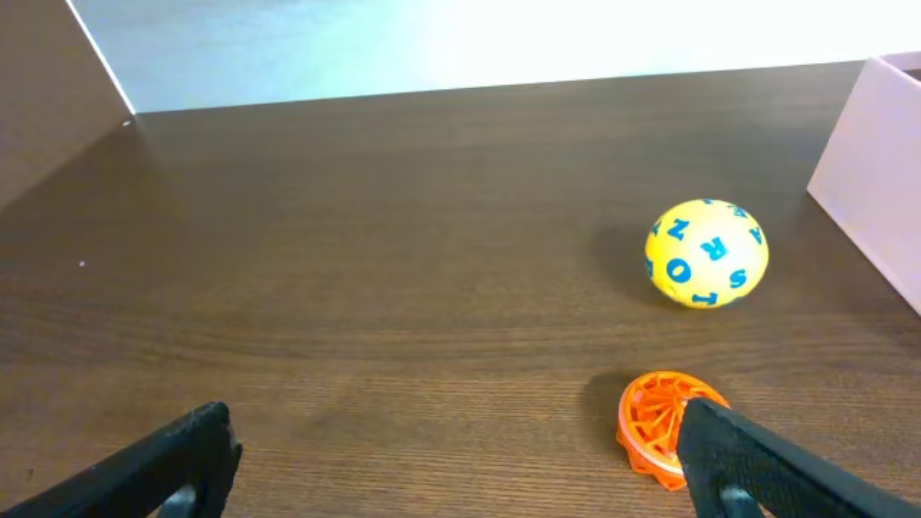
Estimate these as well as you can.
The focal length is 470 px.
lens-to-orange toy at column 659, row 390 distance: 227 mm.
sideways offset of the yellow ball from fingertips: Right by 133 mm.
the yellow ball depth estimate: 253 mm.
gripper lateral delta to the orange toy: Right by 96 mm.
